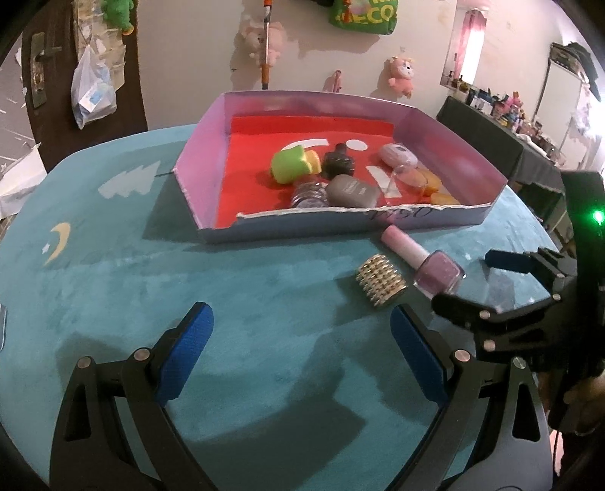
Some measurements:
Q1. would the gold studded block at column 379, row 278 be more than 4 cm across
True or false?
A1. False

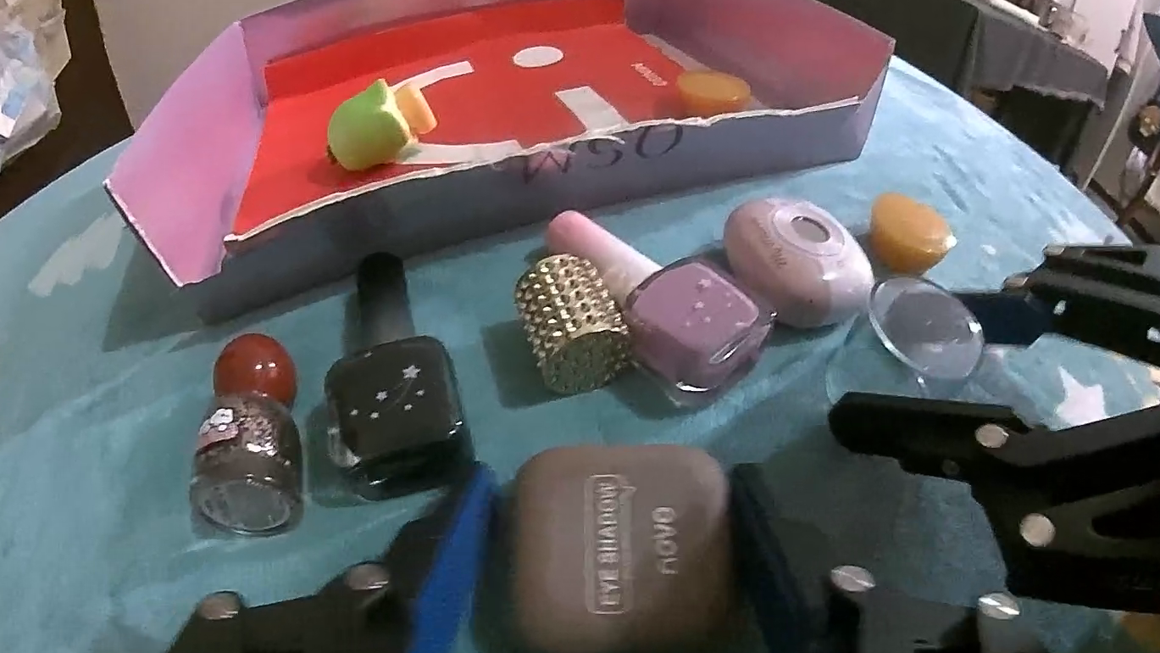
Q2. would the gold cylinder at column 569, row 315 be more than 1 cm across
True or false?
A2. True

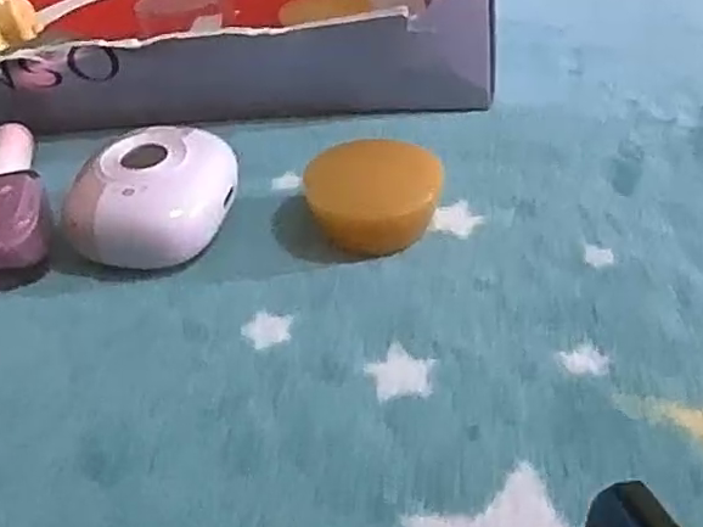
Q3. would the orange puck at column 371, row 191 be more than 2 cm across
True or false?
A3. True

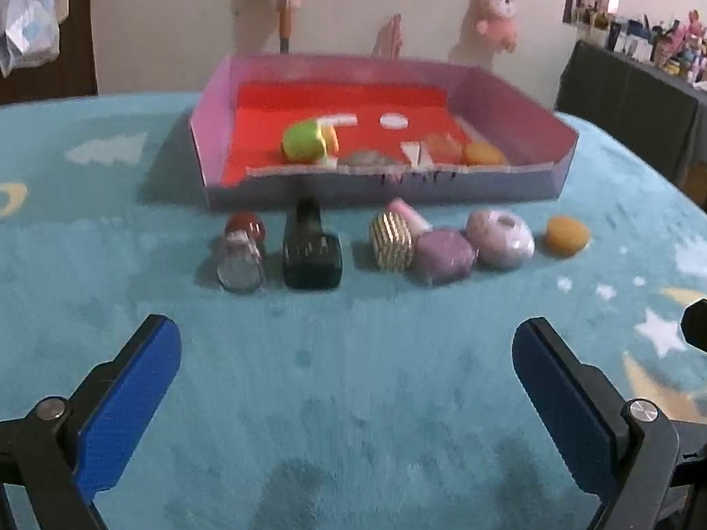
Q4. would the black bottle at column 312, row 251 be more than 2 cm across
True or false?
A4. True

